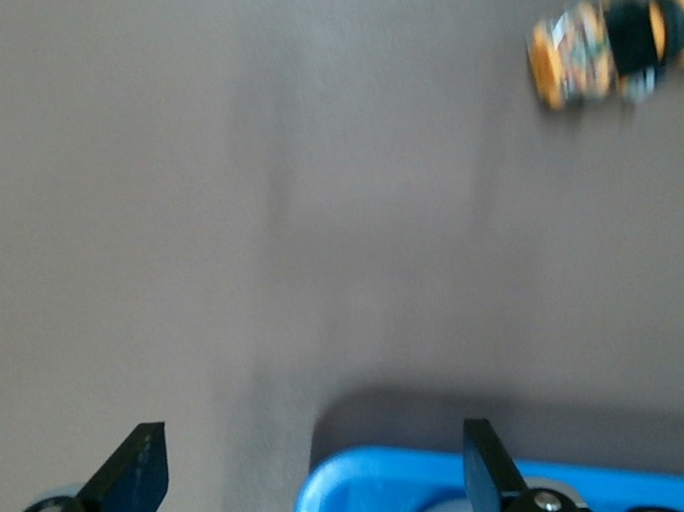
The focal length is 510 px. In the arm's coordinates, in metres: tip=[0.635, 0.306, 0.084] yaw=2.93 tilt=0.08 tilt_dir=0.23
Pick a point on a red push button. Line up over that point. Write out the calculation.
Red push button: pixel (639, 29)
Spot straight below the gripper: (338, 339)
Error right in the picture: about 0.122 m
Error up in the picture: about 0.137 m
Picture right, in the arm's axes = (cos(yaw), sin(yaw)) = (cos(2.93), sin(2.93)) = (-0.978, 0.210)
Picture up, in the arm's axes = (-sin(yaw), cos(yaw)) = (-0.210, -0.978)
Move = error right * picture right + error up * picture up = 0.122 * (-0.978, 0.210) + 0.137 * (-0.210, -0.978) = (-0.148, -0.108) m
Goal = tip + move = (0.635, 0.306) + (-0.148, -0.108) = (0.487, 0.198) m
Length of the move = sqrt((-0.148)^2 + (-0.108)^2) = 0.183 m
Lined up before moving (within 0.02 m)? 0.183 >= 0.02, so no
